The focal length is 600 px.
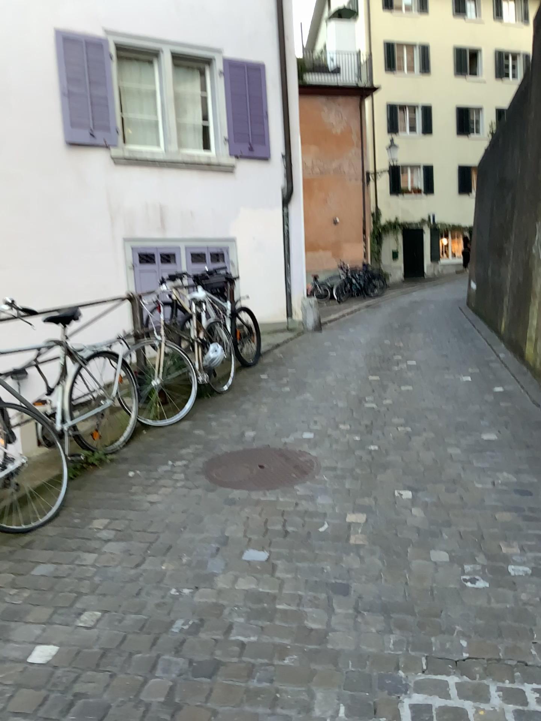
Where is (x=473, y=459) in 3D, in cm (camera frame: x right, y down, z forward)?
(123, 64, 361)

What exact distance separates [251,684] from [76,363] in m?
2.43

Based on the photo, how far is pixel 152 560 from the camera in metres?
2.61

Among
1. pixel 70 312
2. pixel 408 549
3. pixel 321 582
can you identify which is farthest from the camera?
pixel 70 312

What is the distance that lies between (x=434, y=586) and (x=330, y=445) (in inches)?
66.8

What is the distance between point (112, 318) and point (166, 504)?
61.8 inches

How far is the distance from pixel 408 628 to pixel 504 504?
116 centimetres

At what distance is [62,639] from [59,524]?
945 mm

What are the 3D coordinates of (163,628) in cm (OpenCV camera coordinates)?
(-38, 98, 214)

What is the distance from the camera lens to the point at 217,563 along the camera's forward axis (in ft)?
8.40

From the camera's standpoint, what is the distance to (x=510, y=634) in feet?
6.68

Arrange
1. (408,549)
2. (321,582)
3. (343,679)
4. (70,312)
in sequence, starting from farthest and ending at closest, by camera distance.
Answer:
(70,312) > (408,549) > (321,582) > (343,679)

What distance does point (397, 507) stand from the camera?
3.03m

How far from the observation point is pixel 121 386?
4215 mm

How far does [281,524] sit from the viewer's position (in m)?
2.90

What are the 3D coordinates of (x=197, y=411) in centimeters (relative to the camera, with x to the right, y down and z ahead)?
(-59, 48, 489)

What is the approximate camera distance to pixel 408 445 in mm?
3896

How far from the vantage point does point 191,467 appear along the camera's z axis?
3711 millimetres

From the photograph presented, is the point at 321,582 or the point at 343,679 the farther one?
the point at 321,582

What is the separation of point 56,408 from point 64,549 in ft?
3.43

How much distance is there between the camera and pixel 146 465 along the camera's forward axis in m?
3.78

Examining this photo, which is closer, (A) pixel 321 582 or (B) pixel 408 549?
(A) pixel 321 582
